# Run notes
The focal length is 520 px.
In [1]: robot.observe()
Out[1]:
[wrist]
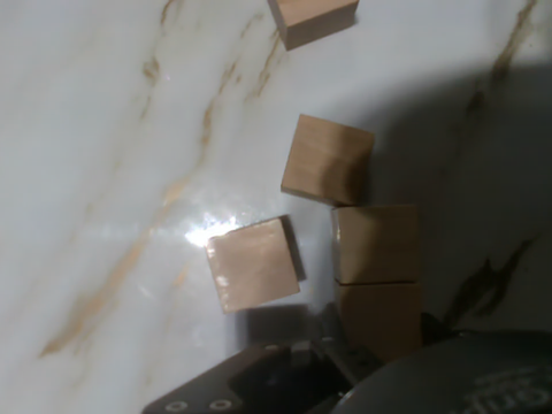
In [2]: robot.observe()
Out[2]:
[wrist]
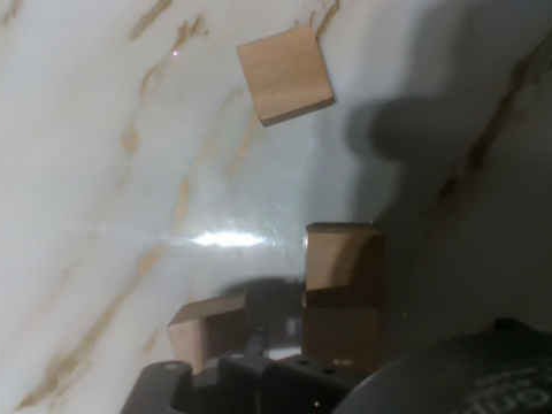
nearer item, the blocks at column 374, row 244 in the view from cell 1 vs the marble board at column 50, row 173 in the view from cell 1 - the blocks
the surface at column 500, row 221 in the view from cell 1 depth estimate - 22.5 cm
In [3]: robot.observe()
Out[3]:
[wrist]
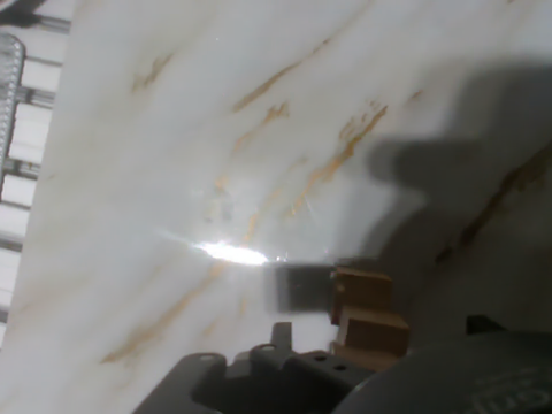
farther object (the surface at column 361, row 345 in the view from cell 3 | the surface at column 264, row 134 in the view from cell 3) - the surface at column 264, row 134 in the view from cell 3
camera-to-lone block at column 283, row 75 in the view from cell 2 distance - 19.7 cm
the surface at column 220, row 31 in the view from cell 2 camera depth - 22.6 cm
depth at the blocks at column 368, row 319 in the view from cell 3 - 25.5 cm
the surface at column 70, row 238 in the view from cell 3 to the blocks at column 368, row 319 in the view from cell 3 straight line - 18.6 cm
